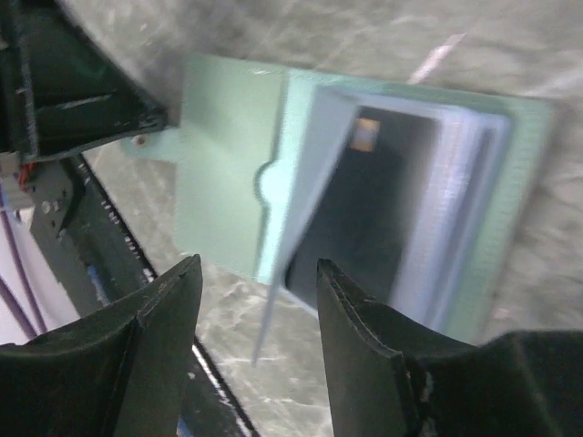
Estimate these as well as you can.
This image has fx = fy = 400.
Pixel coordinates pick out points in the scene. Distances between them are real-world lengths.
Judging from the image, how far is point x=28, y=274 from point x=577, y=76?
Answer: 468 millimeters
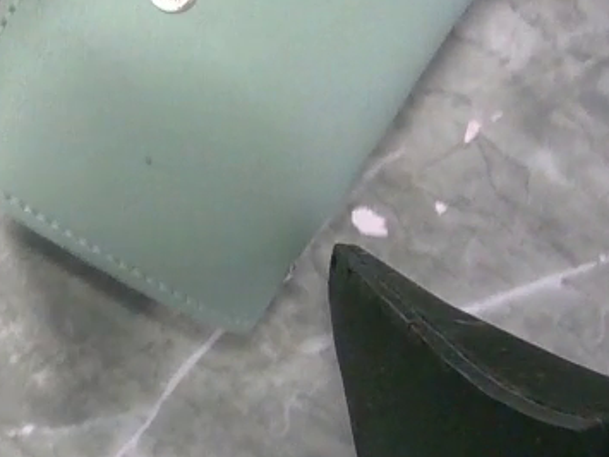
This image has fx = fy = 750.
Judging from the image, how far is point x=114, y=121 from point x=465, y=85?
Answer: 76 millimeters
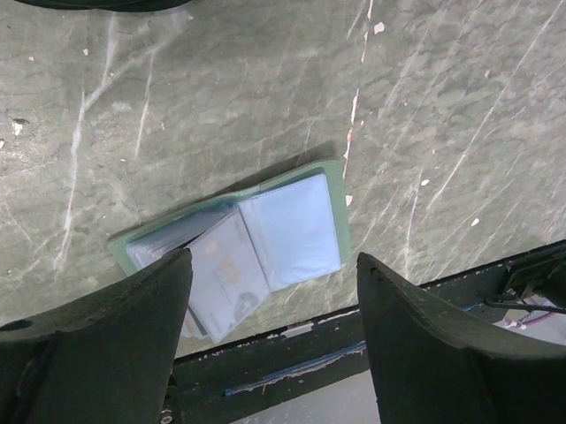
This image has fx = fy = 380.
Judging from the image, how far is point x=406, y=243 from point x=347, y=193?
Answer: 104 millimeters
